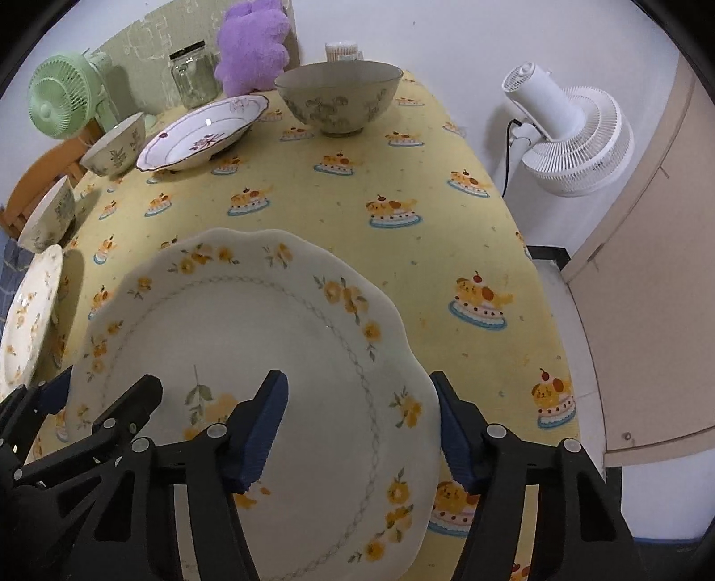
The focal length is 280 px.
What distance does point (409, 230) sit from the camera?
181 mm

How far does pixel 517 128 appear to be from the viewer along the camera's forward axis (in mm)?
383

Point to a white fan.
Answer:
(566,129)

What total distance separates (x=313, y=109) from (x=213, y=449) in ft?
0.822

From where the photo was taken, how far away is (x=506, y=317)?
0.149 meters

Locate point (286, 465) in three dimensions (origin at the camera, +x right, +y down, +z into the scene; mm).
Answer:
(-32, 74, 110)

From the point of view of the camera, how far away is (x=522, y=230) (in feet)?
2.941

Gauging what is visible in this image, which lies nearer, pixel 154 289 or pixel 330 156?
pixel 154 289

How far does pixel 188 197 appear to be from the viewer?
0.707ft

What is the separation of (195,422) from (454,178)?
0.850ft

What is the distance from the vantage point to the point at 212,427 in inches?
2.79

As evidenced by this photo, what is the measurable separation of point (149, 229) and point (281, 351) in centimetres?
19.7

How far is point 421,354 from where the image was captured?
0.141 metres

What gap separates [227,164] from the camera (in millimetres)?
237

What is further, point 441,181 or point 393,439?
point 441,181

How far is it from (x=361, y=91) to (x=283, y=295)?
17.9 cm

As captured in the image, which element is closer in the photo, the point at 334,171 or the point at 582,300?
the point at 334,171

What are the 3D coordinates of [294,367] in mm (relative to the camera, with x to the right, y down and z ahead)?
(-29, 30, 130)
